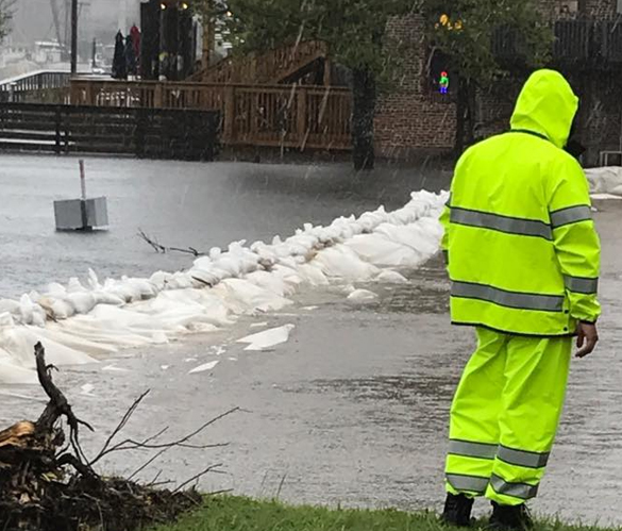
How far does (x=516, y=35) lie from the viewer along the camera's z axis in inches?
1526

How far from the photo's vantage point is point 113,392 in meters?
10.4

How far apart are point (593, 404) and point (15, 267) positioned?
8734 mm

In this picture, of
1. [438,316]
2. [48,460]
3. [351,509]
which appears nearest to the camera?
[48,460]

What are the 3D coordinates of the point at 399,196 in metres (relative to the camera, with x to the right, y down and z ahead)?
(1.62, -1.27, 30.33)

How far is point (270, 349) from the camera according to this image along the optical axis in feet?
40.1

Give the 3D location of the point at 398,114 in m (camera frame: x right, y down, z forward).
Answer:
(2.32, -4.01, 43.82)

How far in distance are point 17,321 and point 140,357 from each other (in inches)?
36.9

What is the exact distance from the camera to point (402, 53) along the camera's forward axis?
38.4 meters

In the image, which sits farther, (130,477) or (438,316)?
(438,316)

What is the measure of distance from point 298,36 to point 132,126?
6281 millimetres

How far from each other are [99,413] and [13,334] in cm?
168

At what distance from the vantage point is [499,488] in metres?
6.42

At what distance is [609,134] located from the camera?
140ft

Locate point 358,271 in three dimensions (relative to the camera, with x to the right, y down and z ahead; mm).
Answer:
(487, 65, 16778)

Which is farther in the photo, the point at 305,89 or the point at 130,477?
the point at 305,89

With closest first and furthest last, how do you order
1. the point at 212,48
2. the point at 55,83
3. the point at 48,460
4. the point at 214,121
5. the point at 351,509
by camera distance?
the point at 48,460
the point at 351,509
the point at 214,121
the point at 212,48
the point at 55,83

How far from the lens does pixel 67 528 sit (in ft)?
19.2

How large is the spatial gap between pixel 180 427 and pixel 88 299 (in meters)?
3.56

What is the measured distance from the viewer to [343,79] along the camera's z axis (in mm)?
46149

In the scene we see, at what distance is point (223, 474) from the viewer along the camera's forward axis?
8.22 m

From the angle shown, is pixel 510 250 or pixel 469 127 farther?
pixel 469 127

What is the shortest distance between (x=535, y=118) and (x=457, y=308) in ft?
2.71
